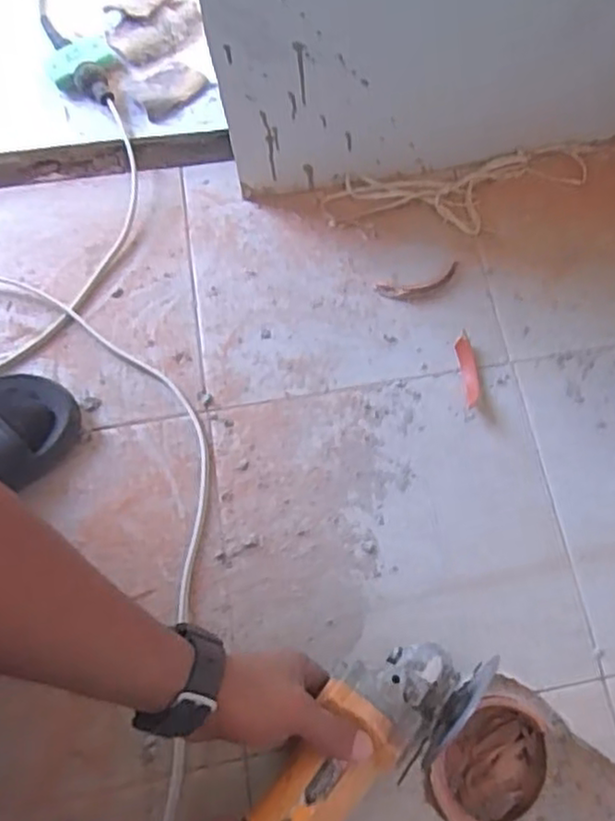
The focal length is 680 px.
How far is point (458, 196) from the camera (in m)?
0.744
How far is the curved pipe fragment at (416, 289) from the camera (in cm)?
69.9
